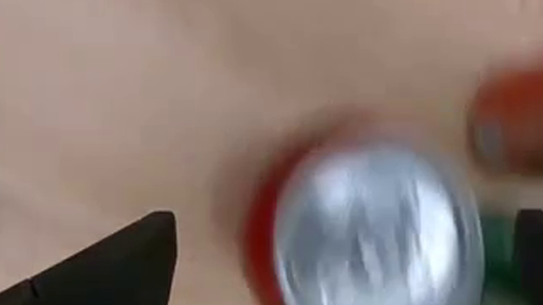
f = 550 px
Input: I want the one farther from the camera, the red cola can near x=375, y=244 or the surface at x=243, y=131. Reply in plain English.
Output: It would be the surface at x=243, y=131.
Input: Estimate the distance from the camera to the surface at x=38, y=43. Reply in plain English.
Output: I'd estimate 24.5 centimetres.
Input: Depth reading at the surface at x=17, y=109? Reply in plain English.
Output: It's about 24.4 centimetres away.
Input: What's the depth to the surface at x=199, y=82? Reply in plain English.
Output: About 25.7 centimetres.
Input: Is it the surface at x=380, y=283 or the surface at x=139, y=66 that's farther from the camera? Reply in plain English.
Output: The surface at x=139, y=66 sits farther back.
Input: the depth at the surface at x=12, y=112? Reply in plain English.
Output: 24.3 centimetres, roughly.
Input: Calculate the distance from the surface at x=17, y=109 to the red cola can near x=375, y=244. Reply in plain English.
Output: My estimate is 17.4 centimetres.
